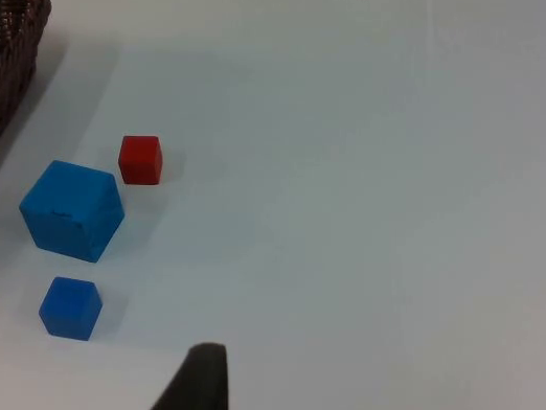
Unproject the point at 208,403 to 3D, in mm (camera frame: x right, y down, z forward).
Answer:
(-9, 28, 91)

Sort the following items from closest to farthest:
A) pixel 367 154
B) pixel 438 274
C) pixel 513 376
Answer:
pixel 513 376 → pixel 438 274 → pixel 367 154

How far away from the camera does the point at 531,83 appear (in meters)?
0.642

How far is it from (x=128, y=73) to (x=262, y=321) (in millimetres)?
314

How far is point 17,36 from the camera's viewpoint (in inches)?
21.09

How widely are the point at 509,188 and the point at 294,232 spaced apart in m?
0.189

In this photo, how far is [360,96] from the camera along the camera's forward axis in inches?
24.54

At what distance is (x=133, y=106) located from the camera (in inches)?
23.79

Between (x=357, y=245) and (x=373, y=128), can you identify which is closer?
(x=357, y=245)

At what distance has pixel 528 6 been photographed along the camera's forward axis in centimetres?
73.5

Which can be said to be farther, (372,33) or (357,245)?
(372,33)

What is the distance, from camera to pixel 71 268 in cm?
47.8

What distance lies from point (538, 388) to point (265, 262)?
0.204m

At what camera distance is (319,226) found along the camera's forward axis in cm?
51.2

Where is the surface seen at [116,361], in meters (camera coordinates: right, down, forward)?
(-0.106, 0.106, 0.428)

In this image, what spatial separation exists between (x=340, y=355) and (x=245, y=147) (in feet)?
0.710

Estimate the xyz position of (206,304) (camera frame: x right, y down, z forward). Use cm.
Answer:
(-4.8, 7.3, 46.0)

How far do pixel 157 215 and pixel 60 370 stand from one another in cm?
14.6

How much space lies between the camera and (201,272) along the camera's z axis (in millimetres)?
479

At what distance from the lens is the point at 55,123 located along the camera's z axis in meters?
0.583

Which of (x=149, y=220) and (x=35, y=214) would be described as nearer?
(x=35, y=214)

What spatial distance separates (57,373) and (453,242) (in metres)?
0.308

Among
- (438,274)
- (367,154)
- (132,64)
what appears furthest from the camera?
(132,64)
